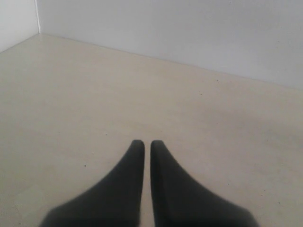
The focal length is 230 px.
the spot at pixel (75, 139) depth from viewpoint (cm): 37.1
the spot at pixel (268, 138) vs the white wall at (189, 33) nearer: spot at pixel (268, 138)
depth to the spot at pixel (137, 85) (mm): 538
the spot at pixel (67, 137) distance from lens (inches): 14.7
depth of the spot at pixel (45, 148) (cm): 34.8
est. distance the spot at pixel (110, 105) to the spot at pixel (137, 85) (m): 0.103
